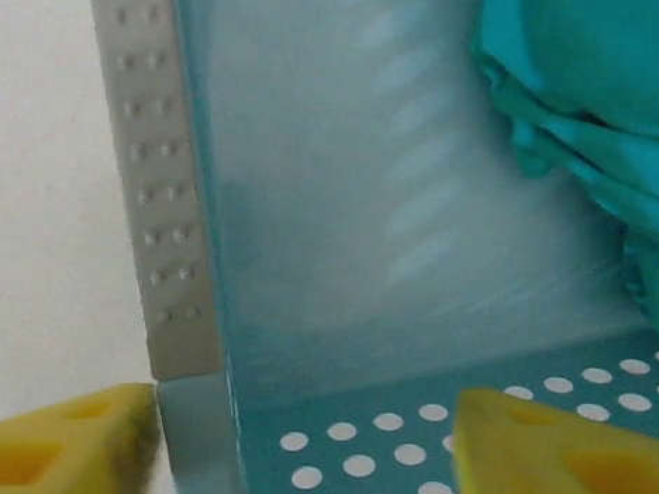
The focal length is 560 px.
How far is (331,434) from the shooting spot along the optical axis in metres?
0.171

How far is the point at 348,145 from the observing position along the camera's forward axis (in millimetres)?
174

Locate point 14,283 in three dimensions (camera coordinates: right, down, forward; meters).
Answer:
(-0.092, 0.011, 0.157)

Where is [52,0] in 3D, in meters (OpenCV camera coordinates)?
(-0.075, -0.067, 0.141)

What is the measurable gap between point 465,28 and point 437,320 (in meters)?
0.098

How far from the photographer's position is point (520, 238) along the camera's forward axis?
19.8 cm

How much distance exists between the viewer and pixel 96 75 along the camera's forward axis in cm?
14.9

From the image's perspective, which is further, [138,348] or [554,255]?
[554,255]

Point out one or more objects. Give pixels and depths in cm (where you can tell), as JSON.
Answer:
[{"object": "perforated floor", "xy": [416, 445], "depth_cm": 16.3}, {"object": "teal garment", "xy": [627, 59]}]

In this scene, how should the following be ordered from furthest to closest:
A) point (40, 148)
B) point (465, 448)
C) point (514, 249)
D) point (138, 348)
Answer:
1. point (514, 249)
2. point (138, 348)
3. point (40, 148)
4. point (465, 448)

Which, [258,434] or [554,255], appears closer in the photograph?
[258,434]

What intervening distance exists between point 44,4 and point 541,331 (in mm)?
195

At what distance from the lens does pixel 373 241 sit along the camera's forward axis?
0.605 feet

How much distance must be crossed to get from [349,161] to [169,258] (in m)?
0.107

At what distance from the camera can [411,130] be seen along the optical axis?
178 millimetres

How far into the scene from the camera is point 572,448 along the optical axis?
7.4 cm

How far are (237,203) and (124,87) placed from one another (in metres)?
0.101

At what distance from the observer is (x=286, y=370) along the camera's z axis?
0.187 meters
